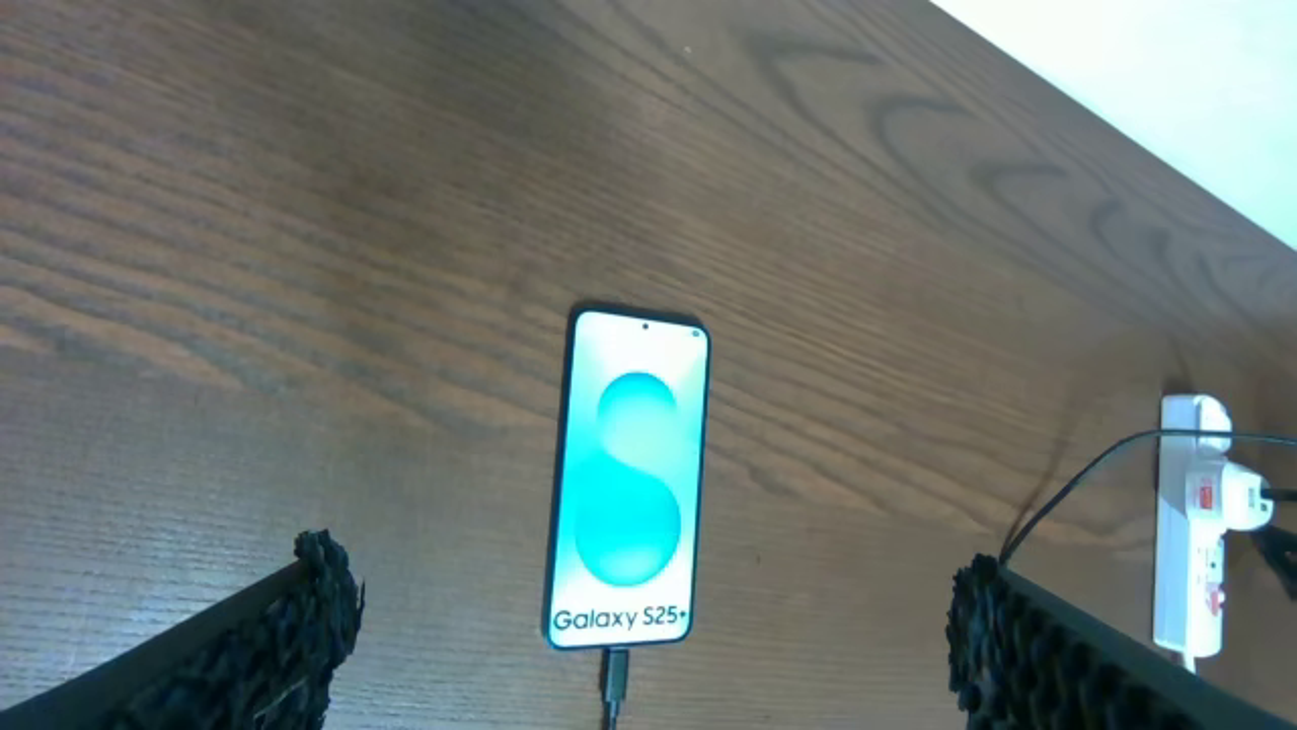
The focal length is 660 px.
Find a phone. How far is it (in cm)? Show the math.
Location: (633, 422)
Endpoints: (615, 646), (641, 310)
Size in the image = sqrt((641 - 615)**2 + (646 - 310)**2) = 337 px
Real size ~ 16.0 cm
Depth = focal length * real size / size in the image = 660 * 16.0 / 337 = 31.3 cm
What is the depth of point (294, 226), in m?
0.265
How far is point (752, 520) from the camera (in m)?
0.356
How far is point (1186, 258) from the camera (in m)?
0.588
